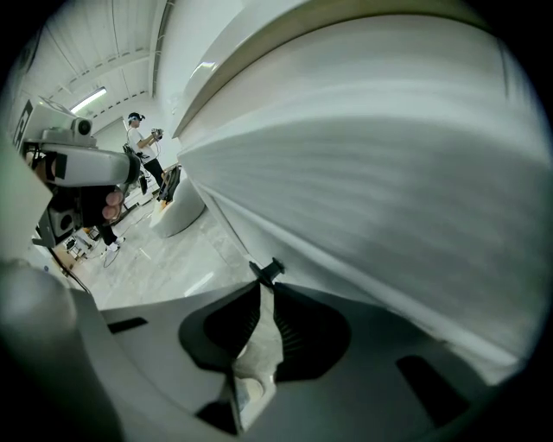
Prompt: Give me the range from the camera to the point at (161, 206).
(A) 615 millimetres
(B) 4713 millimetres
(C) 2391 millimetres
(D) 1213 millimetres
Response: (D)

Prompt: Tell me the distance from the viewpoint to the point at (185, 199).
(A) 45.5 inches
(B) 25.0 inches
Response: (A)

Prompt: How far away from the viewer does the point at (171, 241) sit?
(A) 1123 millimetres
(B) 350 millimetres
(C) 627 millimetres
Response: (A)

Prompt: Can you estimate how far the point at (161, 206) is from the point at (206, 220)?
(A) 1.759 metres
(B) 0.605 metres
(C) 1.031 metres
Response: (B)

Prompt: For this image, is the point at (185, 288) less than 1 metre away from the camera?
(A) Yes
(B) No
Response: (A)

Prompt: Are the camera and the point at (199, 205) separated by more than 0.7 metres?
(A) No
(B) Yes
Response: (B)

